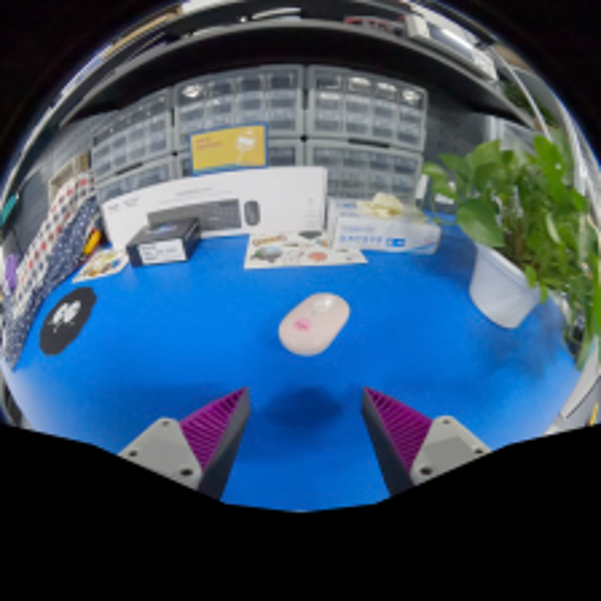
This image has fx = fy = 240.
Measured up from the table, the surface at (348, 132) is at 0.223 m.
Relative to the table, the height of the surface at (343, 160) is 0.154 m.
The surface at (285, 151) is 0.173 m above the table.
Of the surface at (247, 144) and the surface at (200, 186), the surface at (200, 186) is lower.
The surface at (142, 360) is 0.000 m above the table.
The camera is 0.210 m above the table.
